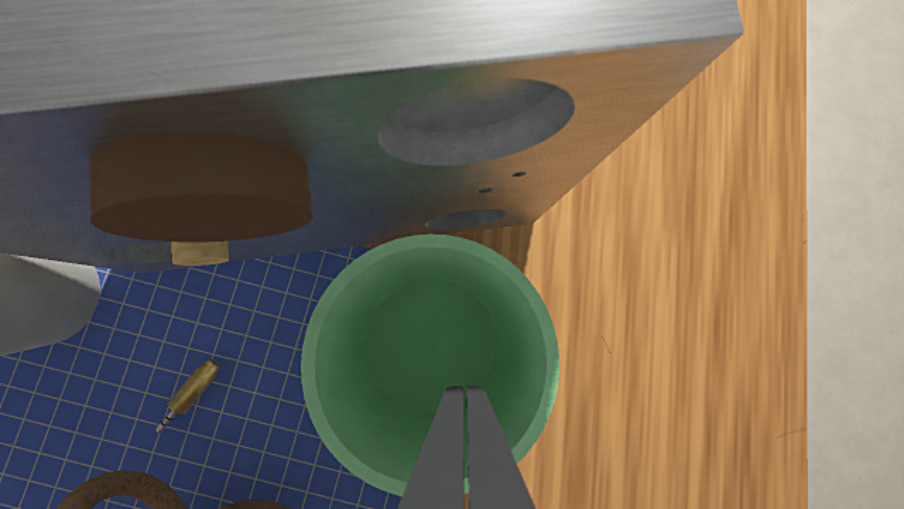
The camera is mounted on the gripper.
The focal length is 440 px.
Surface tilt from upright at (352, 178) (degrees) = 0°
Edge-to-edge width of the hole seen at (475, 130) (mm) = 48 mm
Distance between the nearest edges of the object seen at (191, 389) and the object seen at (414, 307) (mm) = 70 mm
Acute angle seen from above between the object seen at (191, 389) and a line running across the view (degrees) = 53°
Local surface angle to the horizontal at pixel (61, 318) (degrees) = 82°
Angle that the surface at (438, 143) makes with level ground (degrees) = 20°
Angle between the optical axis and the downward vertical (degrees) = 8°
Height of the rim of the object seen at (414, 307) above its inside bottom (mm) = 91 mm
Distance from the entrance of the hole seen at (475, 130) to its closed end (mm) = 11 mm
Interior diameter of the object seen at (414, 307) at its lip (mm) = 78 mm
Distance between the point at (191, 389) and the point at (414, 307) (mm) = 119 mm
